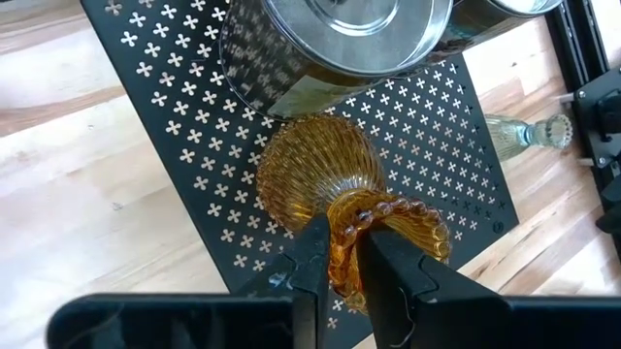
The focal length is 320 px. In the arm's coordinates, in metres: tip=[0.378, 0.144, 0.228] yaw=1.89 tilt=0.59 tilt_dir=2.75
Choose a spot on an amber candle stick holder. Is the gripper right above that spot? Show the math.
Amber candle stick holder: at (320, 175)
Going straight down, the gripper lands at: (275, 222)
Gap right in the picture ≈ -0.001 m
Gap up in the picture ≈ 0.022 m
Picture right, in the arm's axes = (cos(yaw), sin(yaw)) = (cos(1.89), sin(1.89)) = (-0.314, 0.949)
Picture up, in the arm's axes = (-sin(yaw), cos(yaw)) = (-0.949, -0.314)
Move = gap right × picture right + gap up × picture up = -0.001 × (-0.314, 0.949) + 0.022 × (-0.949, -0.314) = (-0.021, -0.008) m
Target = tip + move = (0.378, 0.144) + (-0.021, -0.008) = (0.357, 0.136) m
Length of the move = √((-0.021)² + (-0.008)²) = 0.022 m
Lined up (within 0.02 m)? 0.022 ≥ 0.02, so no
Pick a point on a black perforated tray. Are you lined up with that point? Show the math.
Black perforated tray: at (417, 112)
Going straight down, the gripper lands at: (275, 222)
Gap right in the picture ≈ 0.093 m
Gap up in the picture ≈ 0.070 m
Picture right, in the arm's axes = (cos(yaw), sin(yaw)) = (cos(1.89), sin(1.89)) = (-0.314, 0.949)
Picture up, in the arm's axes = (-sin(yaw), cos(yaw)) = (-0.949, -0.314)
Move = gap right × picture right + gap up × picture up = 0.093 × (-0.314, 0.949) + 0.070 × (-0.949, -0.314) = (-0.096, 0.066) m
Target = tip + move = (0.378, 0.144) + (-0.096, 0.066) = (0.282, 0.210) m
Length of the move = √((-0.096)² + 0.066²) = 0.116 m
Lined up (within 0.02 m)? 0.116 ≥ 0.02, so no
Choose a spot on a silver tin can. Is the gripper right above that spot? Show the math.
Silver tin can: at (309, 49)
Going straight down, the gripper lands at: (275, 222)
Gap right in the picture ≈ -0.018 m, after correcting for the viewing angle (in raw pixels, the point is right of the landing spot)
Gap up in the picture ≈ 0.056 m
Picture right, in the arm's axes = (cos(yaw), sin(yaw)) = (cos(1.89), sin(1.89)) = (-0.314, 0.949)
Picture up, in the arm's axes = (-sin(yaw), cos(yaw)) = (-0.949, -0.314)
Move = gap right × picture right + gap up × picture up = -0.018 × (-0.314, 0.949) + 0.056 × (-0.949, -0.314) = (-0.047, -0.035) m
Target = tip + move = (0.378, 0.144) + (-0.047, -0.035) = (0.331, 0.109) m
Length of the move = √((-0.047)² + (-0.035)²) = 0.059 m
Lined up (within 0.02 m)? 0.059 ≥ 0.02, so no
